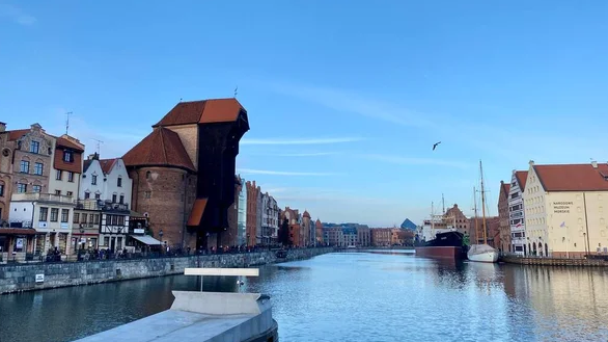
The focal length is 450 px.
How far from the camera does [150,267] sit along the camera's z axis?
180 ft

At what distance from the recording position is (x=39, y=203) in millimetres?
47529

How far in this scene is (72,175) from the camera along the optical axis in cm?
5731

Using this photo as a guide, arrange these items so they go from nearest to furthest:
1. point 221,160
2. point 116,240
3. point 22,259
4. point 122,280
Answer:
point 22,259 → point 122,280 → point 116,240 → point 221,160

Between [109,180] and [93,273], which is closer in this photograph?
[93,273]

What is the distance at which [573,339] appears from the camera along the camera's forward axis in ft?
79.3

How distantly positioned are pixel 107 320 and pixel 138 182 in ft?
152

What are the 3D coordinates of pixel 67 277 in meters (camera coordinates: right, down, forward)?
(-22.16, 9.93, 42.06)

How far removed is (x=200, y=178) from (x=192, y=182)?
1.76 meters

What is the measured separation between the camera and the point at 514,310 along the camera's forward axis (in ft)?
111

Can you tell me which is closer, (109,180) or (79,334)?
(79,334)

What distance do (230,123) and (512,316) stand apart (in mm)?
57839

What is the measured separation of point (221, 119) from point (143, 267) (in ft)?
111

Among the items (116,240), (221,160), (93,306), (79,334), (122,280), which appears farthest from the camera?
(221,160)

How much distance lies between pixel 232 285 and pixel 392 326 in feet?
80.7

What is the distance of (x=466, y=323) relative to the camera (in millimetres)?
29189

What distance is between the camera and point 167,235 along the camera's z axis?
6894 centimetres

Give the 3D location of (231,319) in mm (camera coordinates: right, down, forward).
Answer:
(-3220, 6621, 20000)

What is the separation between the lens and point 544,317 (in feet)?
100

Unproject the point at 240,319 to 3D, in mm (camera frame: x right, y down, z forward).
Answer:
(-2841, 6600, 19937)

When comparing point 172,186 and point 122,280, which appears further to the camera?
point 172,186

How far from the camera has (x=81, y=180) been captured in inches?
2325

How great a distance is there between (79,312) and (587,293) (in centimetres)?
4393
